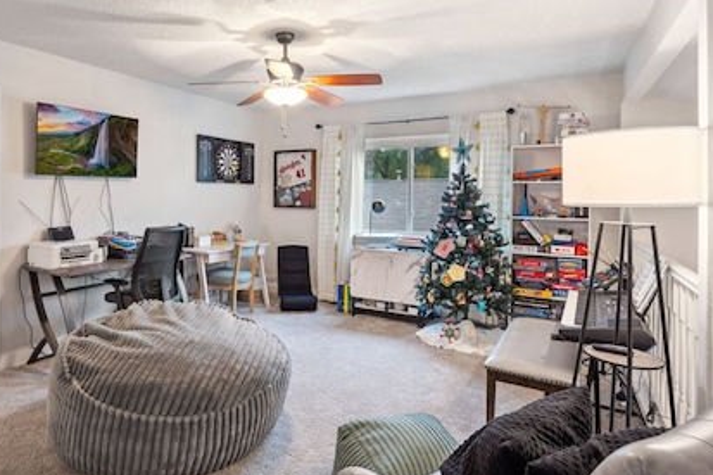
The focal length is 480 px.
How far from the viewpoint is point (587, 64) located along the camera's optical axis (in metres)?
4.17

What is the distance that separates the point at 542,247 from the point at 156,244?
348 cm

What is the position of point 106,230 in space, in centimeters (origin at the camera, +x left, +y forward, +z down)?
(223, 398, -6)

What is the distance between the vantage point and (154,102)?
435 centimetres

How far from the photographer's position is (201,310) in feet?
9.14

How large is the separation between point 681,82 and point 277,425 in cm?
342

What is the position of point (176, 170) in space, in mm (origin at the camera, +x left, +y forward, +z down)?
(1882, 4729, -703)

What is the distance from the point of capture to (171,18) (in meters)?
2.70

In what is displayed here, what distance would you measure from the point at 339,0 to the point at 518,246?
3146 millimetres

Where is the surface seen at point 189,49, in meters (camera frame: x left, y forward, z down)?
(1.25, 3.32, -1.41)

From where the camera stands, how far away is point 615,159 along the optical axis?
1879 millimetres

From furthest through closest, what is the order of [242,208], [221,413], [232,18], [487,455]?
1. [242,208]
2. [232,18]
3. [221,413]
4. [487,455]

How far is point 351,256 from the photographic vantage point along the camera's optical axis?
551cm

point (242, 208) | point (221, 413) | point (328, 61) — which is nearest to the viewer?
point (221, 413)

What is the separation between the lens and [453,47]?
3.56m

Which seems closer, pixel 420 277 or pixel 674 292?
pixel 674 292

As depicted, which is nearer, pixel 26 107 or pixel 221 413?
pixel 221 413

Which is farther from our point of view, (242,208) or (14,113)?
(242,208)

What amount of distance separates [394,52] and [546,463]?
10.3ft

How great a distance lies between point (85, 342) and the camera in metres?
2.24

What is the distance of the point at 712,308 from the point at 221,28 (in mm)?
2796

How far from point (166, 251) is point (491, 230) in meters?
2.90

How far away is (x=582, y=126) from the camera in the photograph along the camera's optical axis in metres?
4.56
